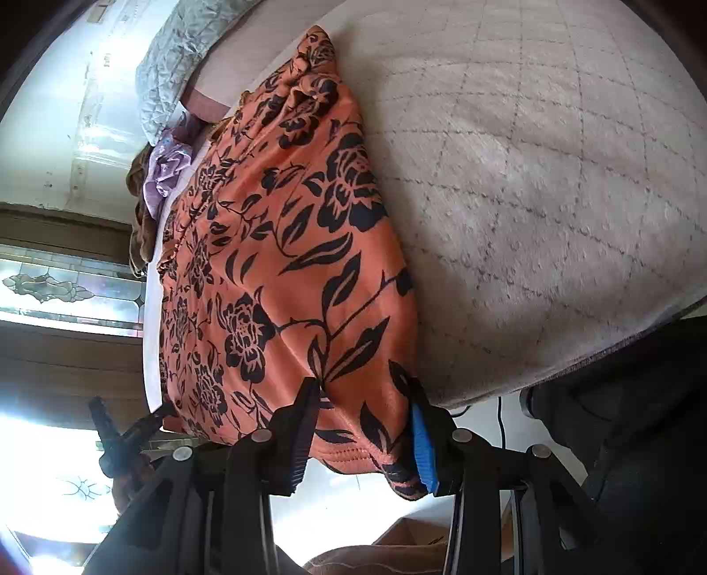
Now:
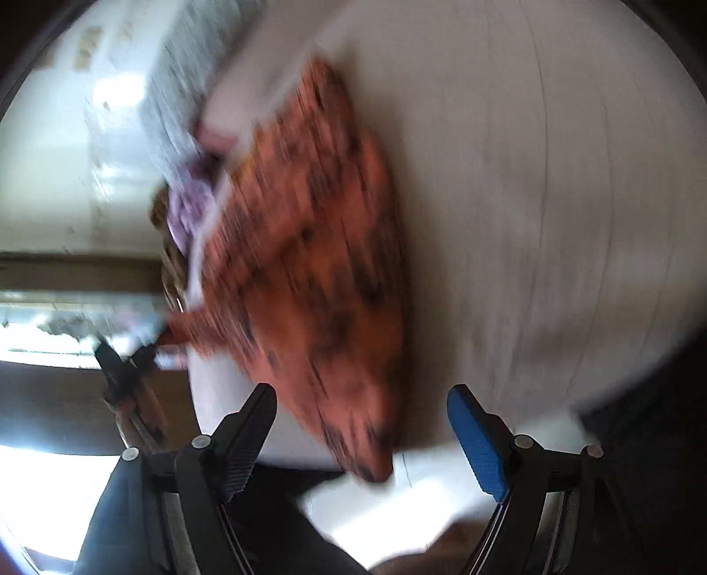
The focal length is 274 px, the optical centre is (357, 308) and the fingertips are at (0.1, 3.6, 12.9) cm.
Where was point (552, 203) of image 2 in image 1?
[519, 137]
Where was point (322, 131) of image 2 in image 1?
[305, 84]
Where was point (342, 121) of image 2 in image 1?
[326, 77]
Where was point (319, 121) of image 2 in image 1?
[304, 77]
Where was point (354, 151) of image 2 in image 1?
[331, 102]
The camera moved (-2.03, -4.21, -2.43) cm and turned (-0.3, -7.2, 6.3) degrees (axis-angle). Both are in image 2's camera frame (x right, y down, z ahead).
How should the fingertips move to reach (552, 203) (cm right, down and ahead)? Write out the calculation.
Match in image 1: (519, 137)
Lens distortion: too large to triangulate
Depth: about 11.9 cm
Right of the camera: about 11.2 cm
Down from the camera: about -6.1 cm
From the fingertips = (right, down, depth) - fingertips = (11.2, -6.1, 11.9) - (0.1, 3.6, 12.9) = (11.1, -9.7, -1.0) cm
Between the fingers? no
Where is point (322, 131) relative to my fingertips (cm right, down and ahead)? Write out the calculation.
Match in image 1: (305, 84)
Lens distortion: too large to triangulate
Depth: about 23.4 cm
Right of the camera: about -3.5 cm
Down from the camera: about -18.1 cm
From the fingertips = (right, down, depth) - fingertips = (-3.5, -18.1, 23.4) - (0.1, 3.6, 12.9) = (-3.6, -21.7, 10.5) cm
Between the fingers? no
